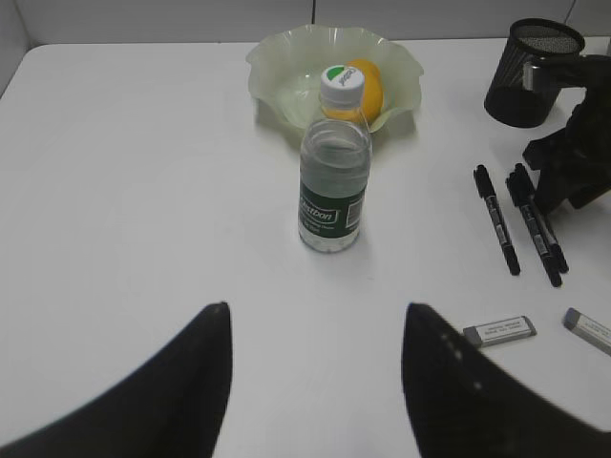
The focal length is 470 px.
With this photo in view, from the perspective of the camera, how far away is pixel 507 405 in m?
0.07

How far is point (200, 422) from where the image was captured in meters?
0.09

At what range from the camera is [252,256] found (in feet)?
1.43

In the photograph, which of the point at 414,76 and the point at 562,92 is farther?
the point at 562,92

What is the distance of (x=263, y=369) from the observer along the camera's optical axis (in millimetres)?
361

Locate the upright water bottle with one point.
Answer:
(333,180)

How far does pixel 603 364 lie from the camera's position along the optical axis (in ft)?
1.23

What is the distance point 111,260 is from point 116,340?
82 mm

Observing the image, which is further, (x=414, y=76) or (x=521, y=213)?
(x=414, y=76)

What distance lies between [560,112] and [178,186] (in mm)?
488

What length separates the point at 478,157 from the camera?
1.778 feet

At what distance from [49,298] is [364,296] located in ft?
0.88

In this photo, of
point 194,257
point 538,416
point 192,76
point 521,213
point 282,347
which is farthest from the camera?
point 192,76

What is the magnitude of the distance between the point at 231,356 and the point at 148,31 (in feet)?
2.20

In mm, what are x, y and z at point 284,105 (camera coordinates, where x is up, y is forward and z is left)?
(133, 587, 27)

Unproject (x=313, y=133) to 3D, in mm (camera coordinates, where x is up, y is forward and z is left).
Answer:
(59, 356, -6)

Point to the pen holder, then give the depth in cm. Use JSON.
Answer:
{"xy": [512, 84], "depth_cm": 56.0}

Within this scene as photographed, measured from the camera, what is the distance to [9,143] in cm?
53.2

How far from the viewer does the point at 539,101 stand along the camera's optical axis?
0.56m
